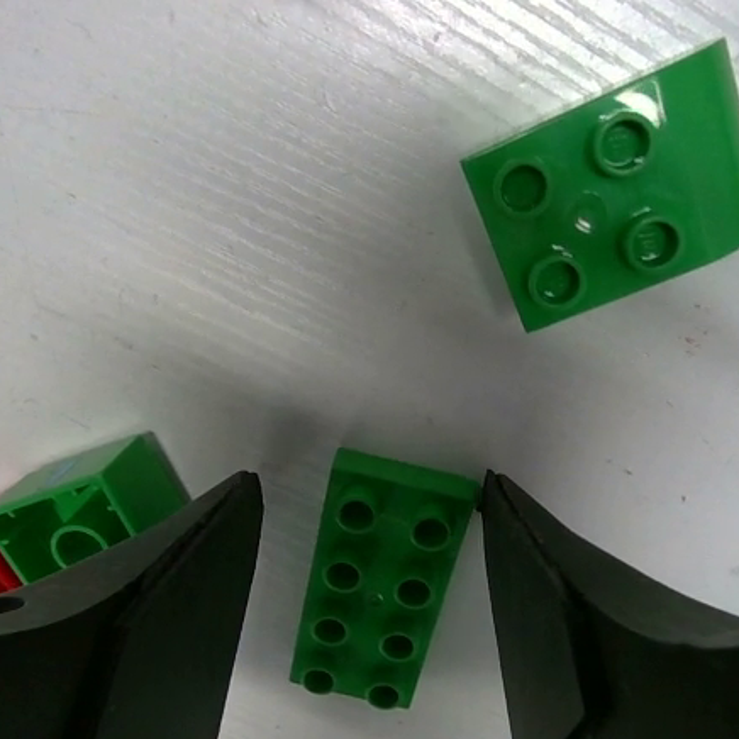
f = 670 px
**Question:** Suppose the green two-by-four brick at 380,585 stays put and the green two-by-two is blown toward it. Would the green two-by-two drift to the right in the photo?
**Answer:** no

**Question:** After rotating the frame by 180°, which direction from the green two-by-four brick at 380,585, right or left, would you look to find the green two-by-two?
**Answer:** left

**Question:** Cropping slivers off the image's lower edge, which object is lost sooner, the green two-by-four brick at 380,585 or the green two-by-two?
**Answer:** the green two-by-four brick

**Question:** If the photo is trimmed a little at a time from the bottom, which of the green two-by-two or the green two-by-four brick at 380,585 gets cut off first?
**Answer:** the green two-by-four brick

